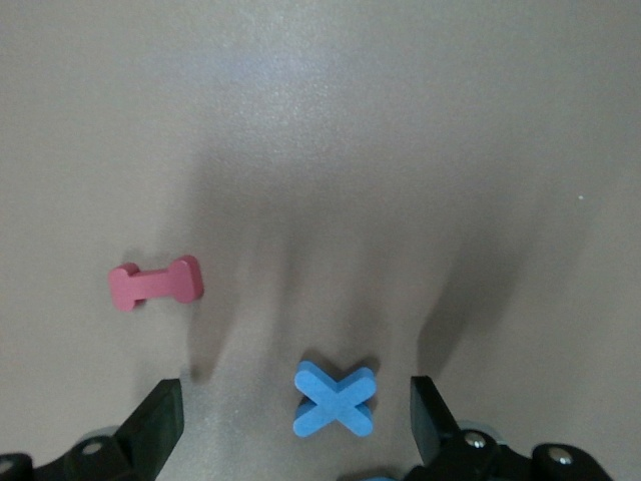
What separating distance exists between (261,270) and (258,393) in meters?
0.052

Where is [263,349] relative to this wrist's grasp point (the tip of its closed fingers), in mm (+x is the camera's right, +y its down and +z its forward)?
(-13, -17, -9)

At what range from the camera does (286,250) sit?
0.484 feet

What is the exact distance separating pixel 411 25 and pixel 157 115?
0.095 metres

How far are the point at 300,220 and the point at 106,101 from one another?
82mm

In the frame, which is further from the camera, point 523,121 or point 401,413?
point 401,413

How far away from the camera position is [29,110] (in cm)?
13.9

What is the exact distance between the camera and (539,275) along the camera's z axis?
14.9 centimetres

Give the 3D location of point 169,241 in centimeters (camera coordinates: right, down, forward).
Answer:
(-5.8, 0.0, 14.7)

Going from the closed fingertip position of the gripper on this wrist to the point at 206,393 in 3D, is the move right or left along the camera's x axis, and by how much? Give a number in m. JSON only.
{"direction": "left", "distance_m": 0.037}

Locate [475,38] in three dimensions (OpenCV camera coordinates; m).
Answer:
(0.053, -0.071, 0.134)

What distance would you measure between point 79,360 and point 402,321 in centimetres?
13.1

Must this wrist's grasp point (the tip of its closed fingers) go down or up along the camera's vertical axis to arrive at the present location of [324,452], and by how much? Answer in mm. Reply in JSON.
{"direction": "down", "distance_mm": 29}

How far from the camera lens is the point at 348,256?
148mm

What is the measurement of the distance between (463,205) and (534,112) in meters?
0.041

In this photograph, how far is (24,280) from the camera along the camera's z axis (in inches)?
5.90

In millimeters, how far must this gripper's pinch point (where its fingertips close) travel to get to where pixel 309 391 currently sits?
16

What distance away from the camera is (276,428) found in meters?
0.161

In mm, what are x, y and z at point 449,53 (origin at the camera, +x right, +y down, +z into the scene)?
(44, -66, 135)

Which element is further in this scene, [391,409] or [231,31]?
[391,409]

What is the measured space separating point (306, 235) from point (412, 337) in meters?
0.058

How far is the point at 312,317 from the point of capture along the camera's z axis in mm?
152

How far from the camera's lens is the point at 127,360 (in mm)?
156

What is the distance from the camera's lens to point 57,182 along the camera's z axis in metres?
0.143
